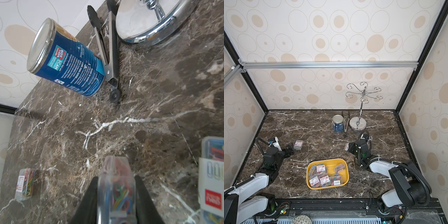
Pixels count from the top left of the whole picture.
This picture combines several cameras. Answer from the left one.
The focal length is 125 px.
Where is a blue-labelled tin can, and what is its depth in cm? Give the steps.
Pixel: (66, 58)
Edge pixels: (57, 83), (78, 41)
Apparent size = √((78 − 57)² + (83 − 41)²) = 47 px
Physical size ≈ 7.4 cm
Distance from the camera = focal length × physical size ÷ apparent size = 125 × 7.4 ÷ 47 = 19.7 cm
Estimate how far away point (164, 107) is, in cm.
16.0
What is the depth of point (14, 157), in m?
0.50
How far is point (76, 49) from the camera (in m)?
0.20
